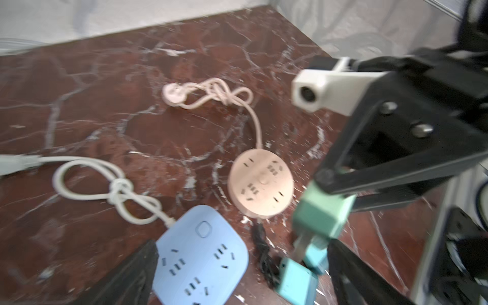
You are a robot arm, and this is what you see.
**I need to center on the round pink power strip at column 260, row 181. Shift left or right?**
I'd say right.

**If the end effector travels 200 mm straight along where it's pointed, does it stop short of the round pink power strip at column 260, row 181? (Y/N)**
N

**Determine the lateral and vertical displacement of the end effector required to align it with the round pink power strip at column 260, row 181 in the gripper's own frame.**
It's 29 mm right and 67 mm down.

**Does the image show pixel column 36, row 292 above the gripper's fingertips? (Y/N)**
N.

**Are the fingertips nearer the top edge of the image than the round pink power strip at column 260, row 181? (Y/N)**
N.

